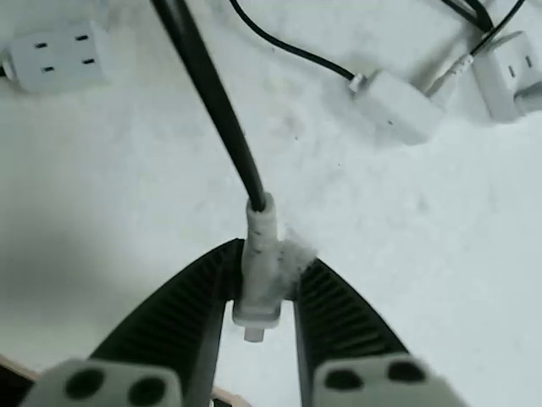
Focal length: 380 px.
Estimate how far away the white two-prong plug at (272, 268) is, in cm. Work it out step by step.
Actual span ≈ 2.0 cm
Opposite edges: (241, 264), (303, 272)
Span in pixels = √((303 - 241)² + (272 - 264)²) = 63 px
Depth = focal length · actual span / span in pixels = 380 · 2.0 / 63 = 12.1 cm
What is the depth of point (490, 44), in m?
0.236
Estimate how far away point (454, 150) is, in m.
0.251
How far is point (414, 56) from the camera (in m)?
0.237
